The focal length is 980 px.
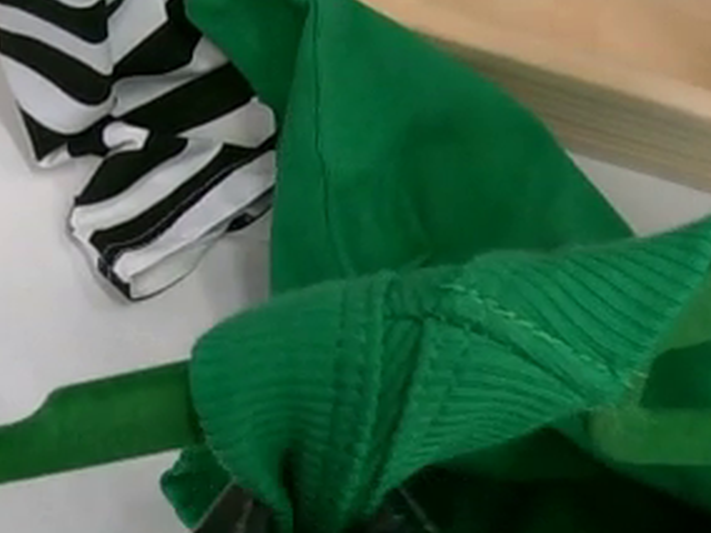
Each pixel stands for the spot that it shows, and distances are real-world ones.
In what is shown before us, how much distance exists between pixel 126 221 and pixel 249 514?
0.29 m

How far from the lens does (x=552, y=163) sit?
0.40 meters

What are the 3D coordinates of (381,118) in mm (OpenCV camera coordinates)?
(10, -57, 396)

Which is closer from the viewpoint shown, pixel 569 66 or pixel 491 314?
pixel 491 314

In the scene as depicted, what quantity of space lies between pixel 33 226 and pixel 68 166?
0.03 meters

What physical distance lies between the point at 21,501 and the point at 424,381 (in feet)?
0.93

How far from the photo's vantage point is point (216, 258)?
0.41 metres

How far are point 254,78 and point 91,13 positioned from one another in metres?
0.10

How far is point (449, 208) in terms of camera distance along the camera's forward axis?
396 millimetres

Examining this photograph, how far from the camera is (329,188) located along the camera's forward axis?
0.39 metres

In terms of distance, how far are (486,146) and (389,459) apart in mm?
291

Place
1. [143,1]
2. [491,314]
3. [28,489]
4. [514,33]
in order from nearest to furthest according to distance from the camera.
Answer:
[491,314], [28,489], [143,1], [514,33]

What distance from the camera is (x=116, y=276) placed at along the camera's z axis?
1.270ft

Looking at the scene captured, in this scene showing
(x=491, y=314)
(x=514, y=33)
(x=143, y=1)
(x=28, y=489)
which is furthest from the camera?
(x=514, y=33)

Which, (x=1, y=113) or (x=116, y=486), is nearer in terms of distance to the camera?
(x=116, y=486)

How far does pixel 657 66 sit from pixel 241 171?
23.4cm

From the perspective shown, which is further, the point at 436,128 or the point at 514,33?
the point at 514,33

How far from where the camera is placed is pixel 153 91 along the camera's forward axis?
40.7 cm

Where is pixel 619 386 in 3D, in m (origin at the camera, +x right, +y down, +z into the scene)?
(0.032, 0.015, 0.117)

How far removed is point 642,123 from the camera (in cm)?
45.9

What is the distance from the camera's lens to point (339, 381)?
12.0cm

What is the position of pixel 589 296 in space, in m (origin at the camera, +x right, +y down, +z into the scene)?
(0.028, 0.004, 0.116)

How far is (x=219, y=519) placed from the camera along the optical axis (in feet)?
0.40
